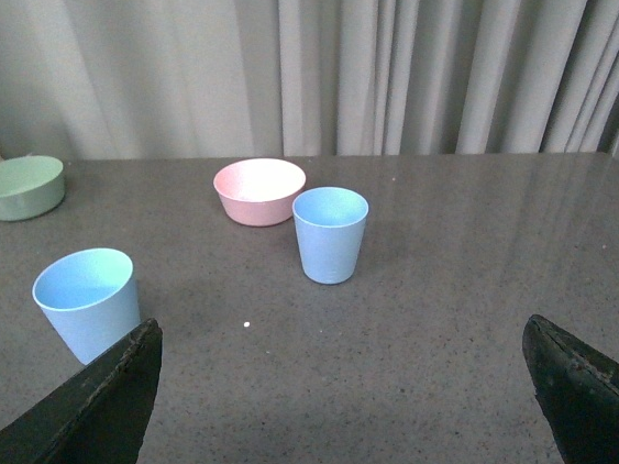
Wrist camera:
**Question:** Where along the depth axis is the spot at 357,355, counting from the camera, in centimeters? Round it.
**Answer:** 39 centimeters.

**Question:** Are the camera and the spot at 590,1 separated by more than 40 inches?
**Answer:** No.

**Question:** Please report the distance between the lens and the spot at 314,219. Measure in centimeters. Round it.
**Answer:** 47 centimeters.

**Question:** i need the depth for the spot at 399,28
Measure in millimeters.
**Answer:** 617 millimeters.

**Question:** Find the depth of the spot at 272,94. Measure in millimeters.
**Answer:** 691 millimeters.

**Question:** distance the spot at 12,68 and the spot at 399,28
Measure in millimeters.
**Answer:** 583 millimeters.

